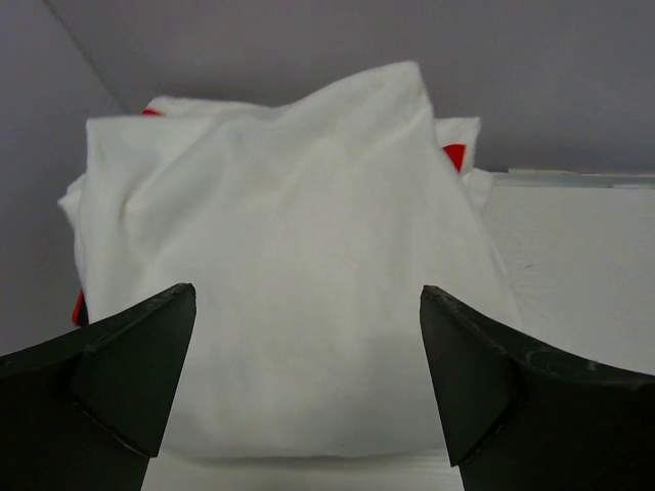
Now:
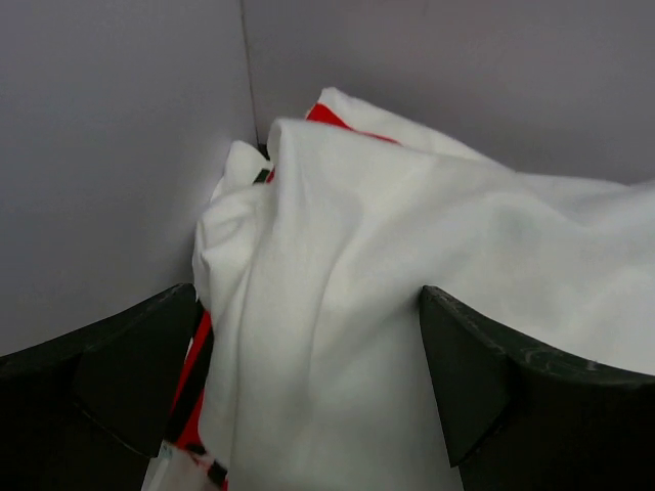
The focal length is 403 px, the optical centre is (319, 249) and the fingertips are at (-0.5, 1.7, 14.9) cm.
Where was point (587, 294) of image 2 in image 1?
[292, 163]
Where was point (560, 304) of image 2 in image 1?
[276, 174]
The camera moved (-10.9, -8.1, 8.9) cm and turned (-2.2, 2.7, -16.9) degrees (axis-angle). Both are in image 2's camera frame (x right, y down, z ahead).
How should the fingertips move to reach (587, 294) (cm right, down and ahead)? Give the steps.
Same point in image 1: (292, 163)
Lens distortion: small
Without the rotation = (292, 163) rotated by (2.2, -2.7, 16.9) degrees = (302, 140)
Disparity in x = 302 - 587 = -285 px
Pixels from centre = 302 - 319 = -17 px
Depth = (focal length × move right - pixels from centre × move ahead) / disparity = (403 × (-10.9) - (-17) × 8.9) / (-285) = (-4392.7 - (-151.3)) / (-285) = -4241.4 / (-285) = 14.9 cm
Right of the camera = (x - centre x) × depth / focal length = (587 - 319) × 14.9 / 403 = 9.9 cm
Down from the camera = (y - centre y) × depth / focal length = (294 - 249) × 14.9 / 403 = 1.7 cm
Offset = (right, down, depth) - fingertips = (9.9, 1.7, 14.9) - (-0.5, 1.7, 14.9) = (10.4, 0.0, 0.0) cm
Would the fingertips close on that exact spot? no
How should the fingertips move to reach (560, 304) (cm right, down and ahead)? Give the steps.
Same point in image 1: (276, 174)
Lens distortion: small
Without the rotation = (276, 174) rotated by (2.2, -2.7, 16.9) degrees = (283, 145)
Disparity in x = 283 - 560 = -277 px
Pixels from centre = 283 - 319 = -36 px
Depth = (focal length × move right - pixels from centre × move ahead) / disparity = (403 × (-10.9) - (-36) × 8.9) / (-277) = (-4392.7 - (-320.4)) / (-277) = -4072.3 / (-277) = 14.7 cm
Right of the camera = (x - centre x) × depth / focal length = (560 - 319) × 14.7 / 403 = 8.8 cm
Down from the camera = (y - centre y) × depth / focal length = (304 - 249) × 14.7 / 403 = 2.0 cm
Offset = (right, down, depth) - fingertips = (8.8, 2.0, 14.7) - (-0.5, 1.7, 14.9) = (9.3, 0.3, -0.2) cm
Would the fingertips close on that exact spot? no
